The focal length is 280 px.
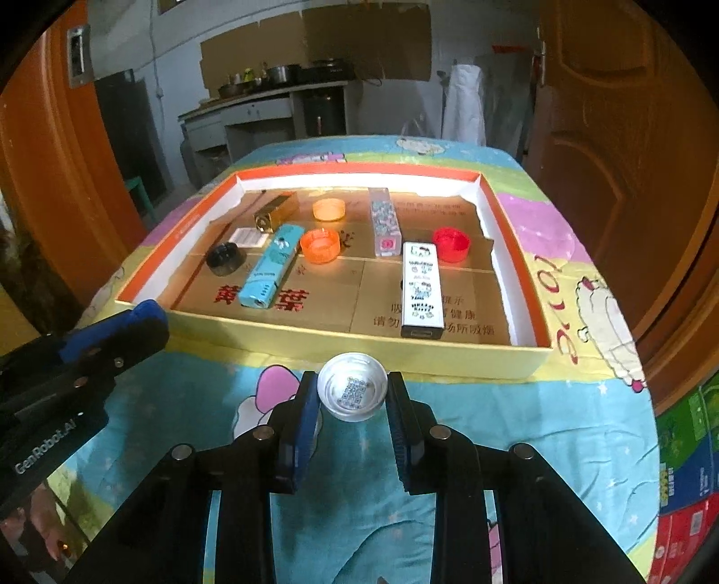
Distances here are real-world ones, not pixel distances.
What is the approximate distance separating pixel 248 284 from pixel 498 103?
1.786 m

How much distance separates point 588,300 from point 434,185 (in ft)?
0.644

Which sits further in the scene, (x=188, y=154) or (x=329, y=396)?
(x=188, y=154)

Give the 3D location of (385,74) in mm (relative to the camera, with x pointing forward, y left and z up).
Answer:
(1427, -216, 1631)

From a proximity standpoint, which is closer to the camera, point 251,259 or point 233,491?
point 233,491

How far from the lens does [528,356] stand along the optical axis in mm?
116

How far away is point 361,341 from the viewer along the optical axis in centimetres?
12.8

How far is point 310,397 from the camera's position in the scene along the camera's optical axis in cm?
9.8

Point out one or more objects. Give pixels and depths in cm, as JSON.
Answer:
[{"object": "white cap", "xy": [353, 392], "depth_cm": 11.4}, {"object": "cartoon cloth", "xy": [517, 404], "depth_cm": 12.7}]

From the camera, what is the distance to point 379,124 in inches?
67.40

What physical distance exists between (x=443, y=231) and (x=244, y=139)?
79.28 inches

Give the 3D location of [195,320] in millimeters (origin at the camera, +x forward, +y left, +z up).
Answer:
(144, 93, -8)

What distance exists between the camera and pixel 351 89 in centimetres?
125.4

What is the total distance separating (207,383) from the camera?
0.487ft

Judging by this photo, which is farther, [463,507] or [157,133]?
[157,133]

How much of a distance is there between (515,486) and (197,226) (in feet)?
1.034

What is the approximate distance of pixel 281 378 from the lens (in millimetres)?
148

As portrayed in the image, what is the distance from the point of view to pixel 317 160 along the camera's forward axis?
15.48 inches
